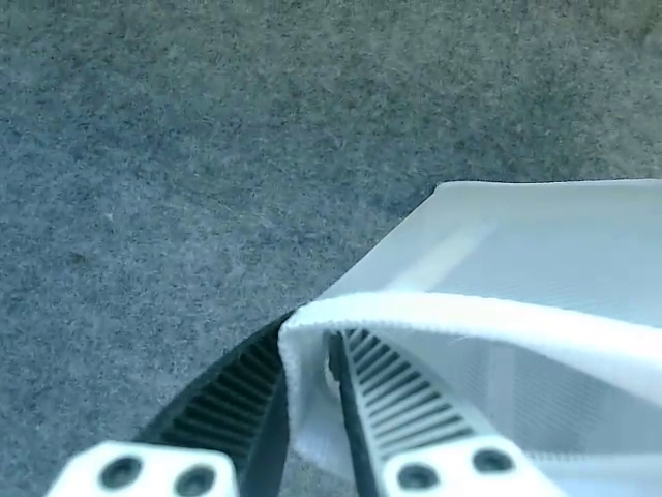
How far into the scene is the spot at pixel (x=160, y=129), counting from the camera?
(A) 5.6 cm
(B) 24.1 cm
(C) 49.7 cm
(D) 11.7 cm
B
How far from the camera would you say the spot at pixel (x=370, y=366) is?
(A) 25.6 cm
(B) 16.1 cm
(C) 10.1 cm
C
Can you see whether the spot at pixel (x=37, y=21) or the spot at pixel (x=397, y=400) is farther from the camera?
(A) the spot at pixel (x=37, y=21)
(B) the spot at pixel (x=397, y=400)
A
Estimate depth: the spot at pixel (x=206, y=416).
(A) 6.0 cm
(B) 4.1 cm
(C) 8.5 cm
C
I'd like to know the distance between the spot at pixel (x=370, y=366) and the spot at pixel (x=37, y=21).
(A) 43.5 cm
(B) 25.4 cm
B
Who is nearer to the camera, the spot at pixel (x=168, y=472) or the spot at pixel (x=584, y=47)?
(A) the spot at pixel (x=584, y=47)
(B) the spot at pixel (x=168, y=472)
B
